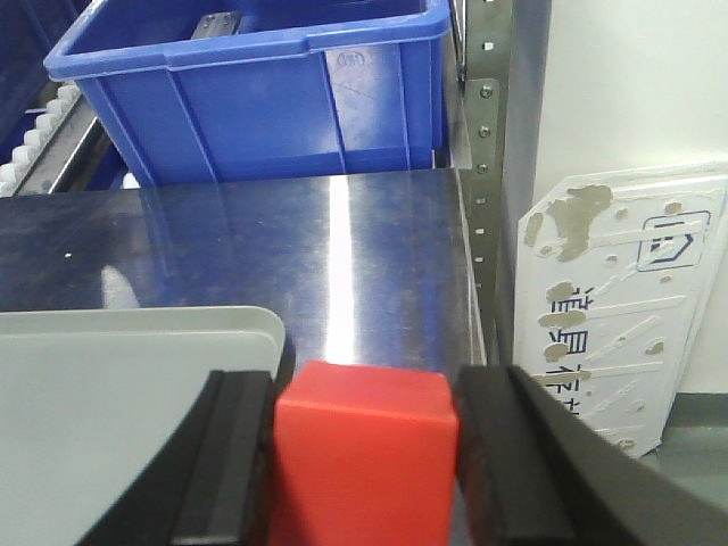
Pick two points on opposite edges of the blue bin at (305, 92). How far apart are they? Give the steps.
True span ≈ 31.6 cm
Endpoints: (84, 92), (441, 92)
Apparent span = 441 - 84 = 357 px
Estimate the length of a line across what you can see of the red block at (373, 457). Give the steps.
True span ≈ 3.2 cm
Endpoints: (275, 452), (453, 461)
Apparent span = √((453 - 275)² + (461 - 452)²) = 178 px
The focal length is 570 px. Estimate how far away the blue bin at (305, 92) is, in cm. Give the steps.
Depth = focal length · true span / apparent span = 570 · 31.6 / 357 = 50.5 cm
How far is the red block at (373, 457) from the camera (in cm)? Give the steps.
Depth = focal length · true span / apparent span = 570 · 3.2 / 178 = 10.2 cm
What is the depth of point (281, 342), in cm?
37.2
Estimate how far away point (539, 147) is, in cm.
74.2
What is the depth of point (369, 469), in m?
0.103
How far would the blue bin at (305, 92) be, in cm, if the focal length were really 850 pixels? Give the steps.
Depth = focal length · true span / apparent span = 850 · 31.6 / 357 = 75.2 cm
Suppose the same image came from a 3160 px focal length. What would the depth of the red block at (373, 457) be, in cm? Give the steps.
Depth = focal length · true span / apparent span = 3160 · 3.2 / 178 = 56.8 cm
